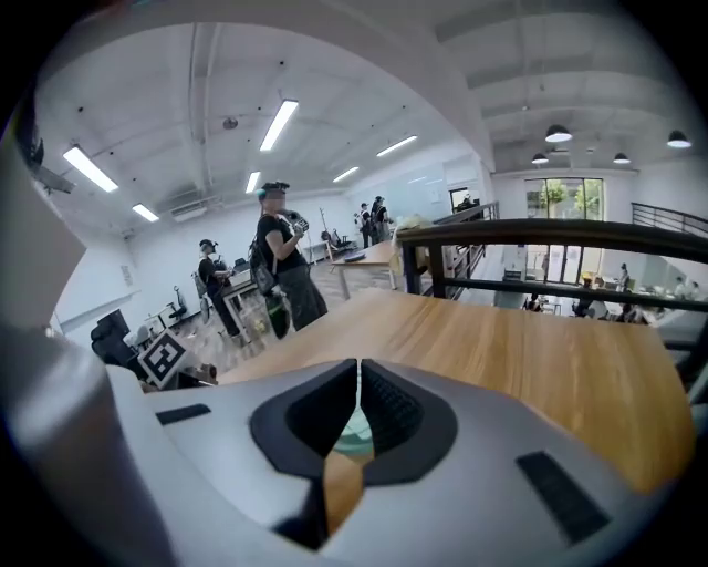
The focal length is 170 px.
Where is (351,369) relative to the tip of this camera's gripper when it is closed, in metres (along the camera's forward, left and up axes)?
(-0.009, -0.002, -0.004)

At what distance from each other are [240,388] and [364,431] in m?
0.305

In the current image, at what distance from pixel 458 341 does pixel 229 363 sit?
98.89 inches

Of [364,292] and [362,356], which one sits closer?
[362,356]

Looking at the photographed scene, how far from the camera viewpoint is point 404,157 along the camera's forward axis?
4245 millimetres

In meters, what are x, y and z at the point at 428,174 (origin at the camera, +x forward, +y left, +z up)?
(4.009, -1.919, 2.902)

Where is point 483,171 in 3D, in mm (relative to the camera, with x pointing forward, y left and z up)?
(3237, -3177, 2755)

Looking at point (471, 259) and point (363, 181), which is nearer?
point (471, 259)

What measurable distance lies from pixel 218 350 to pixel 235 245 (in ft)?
11.667

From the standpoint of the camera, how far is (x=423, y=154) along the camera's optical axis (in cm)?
387.1

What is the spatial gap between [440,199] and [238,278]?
16.164 feet

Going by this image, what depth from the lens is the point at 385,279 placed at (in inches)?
119.32

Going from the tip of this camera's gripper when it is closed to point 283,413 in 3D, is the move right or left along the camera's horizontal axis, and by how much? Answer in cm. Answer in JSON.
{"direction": "left", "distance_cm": 2.0}

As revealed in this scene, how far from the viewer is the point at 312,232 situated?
5611 mm

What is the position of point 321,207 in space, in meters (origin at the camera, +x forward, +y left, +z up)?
(5.551, 1.342, 2.514)

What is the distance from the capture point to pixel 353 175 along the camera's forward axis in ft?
17.548

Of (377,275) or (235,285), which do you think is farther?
(377,275)

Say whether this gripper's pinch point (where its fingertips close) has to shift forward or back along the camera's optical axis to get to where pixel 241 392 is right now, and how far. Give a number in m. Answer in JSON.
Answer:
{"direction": "back", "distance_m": 0.053}

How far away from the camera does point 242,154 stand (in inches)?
117.34

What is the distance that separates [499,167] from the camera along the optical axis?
3.544 metres

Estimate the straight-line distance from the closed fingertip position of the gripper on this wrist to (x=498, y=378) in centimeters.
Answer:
36.1

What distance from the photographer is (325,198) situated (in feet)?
18.275

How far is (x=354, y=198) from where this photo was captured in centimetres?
570.9

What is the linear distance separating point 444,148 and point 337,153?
3066mm

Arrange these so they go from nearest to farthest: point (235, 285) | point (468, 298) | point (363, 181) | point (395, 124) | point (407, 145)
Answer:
point (468, 298) → point (235, 285) → point (395, 124) → point (407, 145) → point (363, 181)

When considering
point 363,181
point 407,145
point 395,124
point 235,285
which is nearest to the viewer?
point 235,285

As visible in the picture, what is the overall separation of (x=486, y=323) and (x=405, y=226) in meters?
0.525
